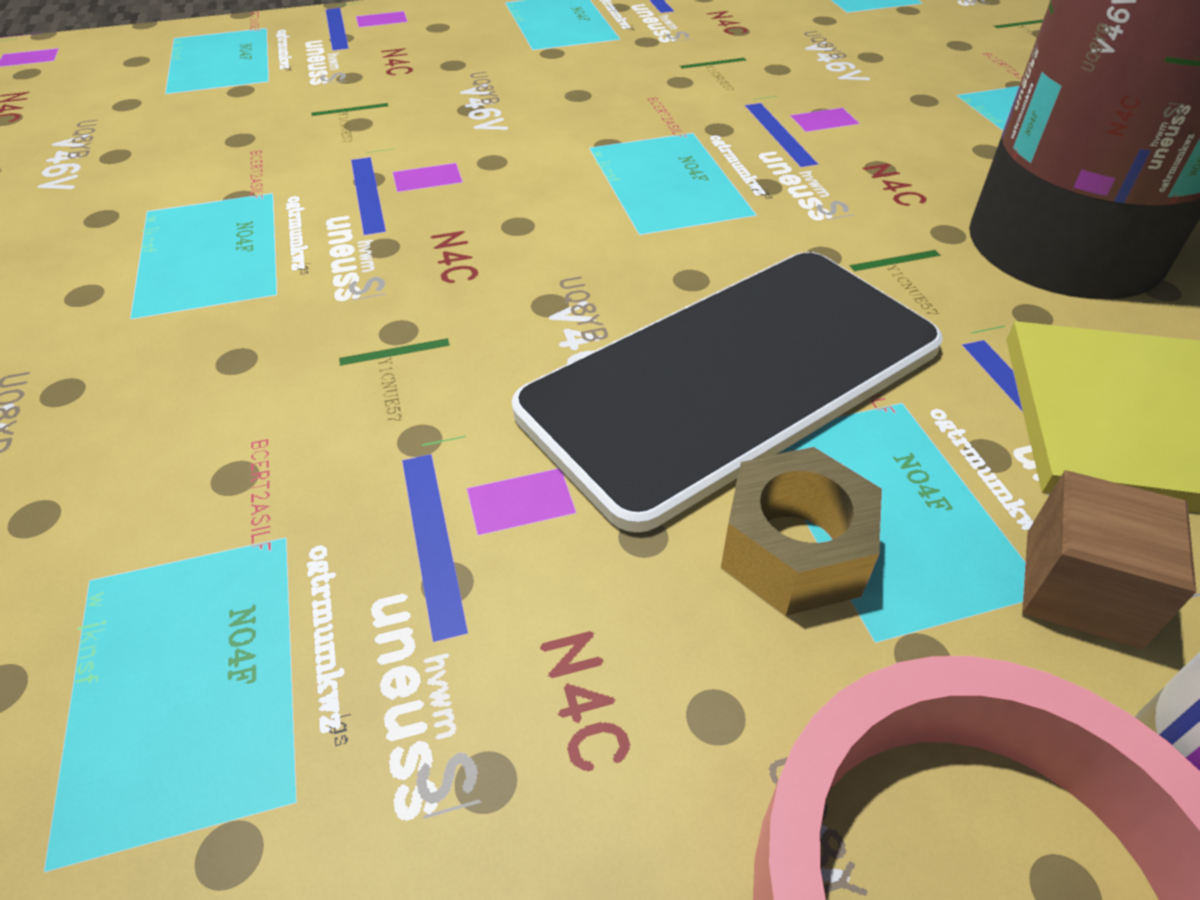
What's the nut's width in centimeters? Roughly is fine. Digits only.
4
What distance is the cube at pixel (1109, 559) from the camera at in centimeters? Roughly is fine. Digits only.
20
